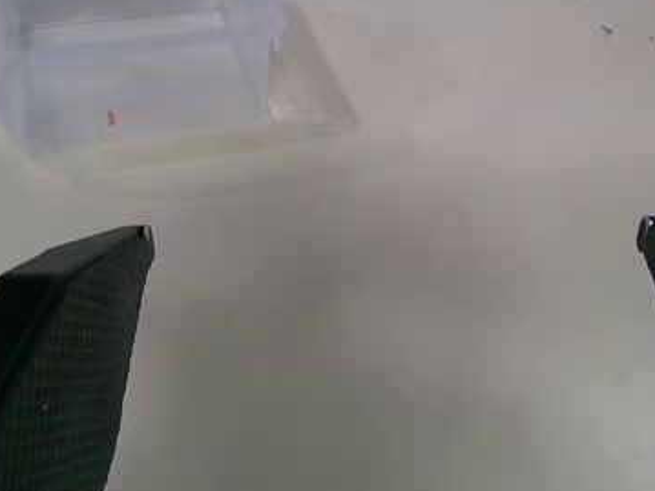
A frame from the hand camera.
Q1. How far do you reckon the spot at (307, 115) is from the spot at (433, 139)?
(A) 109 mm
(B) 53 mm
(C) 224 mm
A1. (B) 53 mm

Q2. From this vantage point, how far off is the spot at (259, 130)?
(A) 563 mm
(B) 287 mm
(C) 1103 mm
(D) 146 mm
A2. (B) 287 mm

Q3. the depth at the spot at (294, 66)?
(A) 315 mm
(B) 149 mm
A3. (A) 315 mm

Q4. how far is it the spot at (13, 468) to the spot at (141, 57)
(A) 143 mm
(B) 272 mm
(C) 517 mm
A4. (B) 272 mm

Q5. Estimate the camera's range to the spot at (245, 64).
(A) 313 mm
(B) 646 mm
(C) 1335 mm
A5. (A) 313 mm

